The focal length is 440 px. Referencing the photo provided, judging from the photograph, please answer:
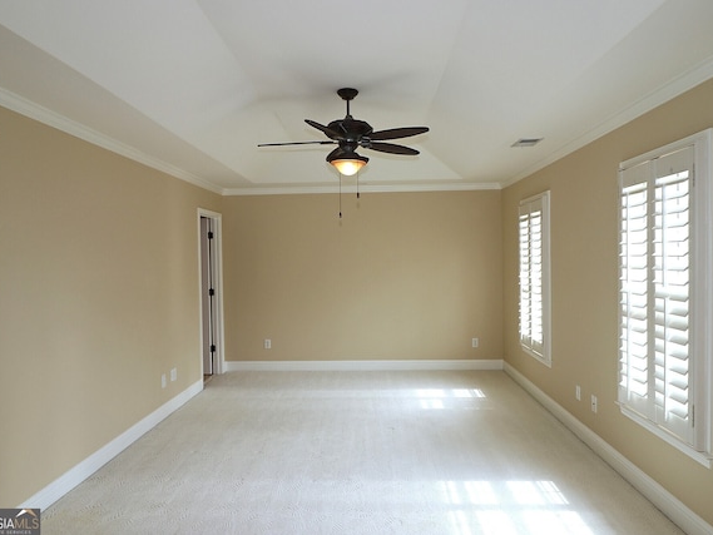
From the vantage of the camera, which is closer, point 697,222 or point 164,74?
point 697,222

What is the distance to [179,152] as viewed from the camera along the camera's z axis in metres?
4.12

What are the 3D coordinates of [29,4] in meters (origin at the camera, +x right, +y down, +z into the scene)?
(-1.39, -1.12, 1.90)

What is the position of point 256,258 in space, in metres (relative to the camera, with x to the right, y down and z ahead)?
(-1.43, -0.13, 6.34)

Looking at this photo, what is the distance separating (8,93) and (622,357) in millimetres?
4217

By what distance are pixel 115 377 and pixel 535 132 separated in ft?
13.2

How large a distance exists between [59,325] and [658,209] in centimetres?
393

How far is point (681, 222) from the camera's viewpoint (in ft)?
7.97

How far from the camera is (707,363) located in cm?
226

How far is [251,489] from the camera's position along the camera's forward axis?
3.10 metres

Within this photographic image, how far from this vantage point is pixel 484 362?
20.3ft

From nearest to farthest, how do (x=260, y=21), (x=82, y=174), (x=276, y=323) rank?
1. (x=260, y=21)
2. (x=82, y=174)
3. (x=276, y=323)

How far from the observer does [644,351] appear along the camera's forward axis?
9.02ft

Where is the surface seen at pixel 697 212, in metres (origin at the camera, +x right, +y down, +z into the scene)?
(1.80, -0.29, 2.31)

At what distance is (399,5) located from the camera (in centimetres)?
251

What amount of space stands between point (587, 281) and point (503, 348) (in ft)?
9.05

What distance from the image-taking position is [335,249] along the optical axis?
247 inches

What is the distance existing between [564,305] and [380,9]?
299 centimetres

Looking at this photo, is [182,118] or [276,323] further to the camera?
[276,323]

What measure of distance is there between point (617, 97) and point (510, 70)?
696 mm

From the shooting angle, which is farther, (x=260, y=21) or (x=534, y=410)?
(x=534, y=410)

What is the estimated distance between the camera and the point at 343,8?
2527 mm

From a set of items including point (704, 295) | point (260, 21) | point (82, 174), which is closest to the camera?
point (704, 295)
